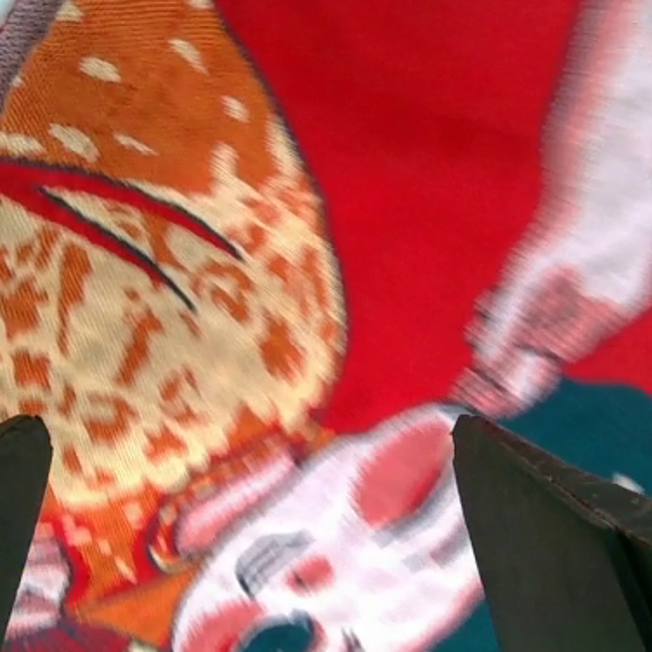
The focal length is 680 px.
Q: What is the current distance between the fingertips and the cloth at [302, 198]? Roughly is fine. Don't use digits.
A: Eight centimetres
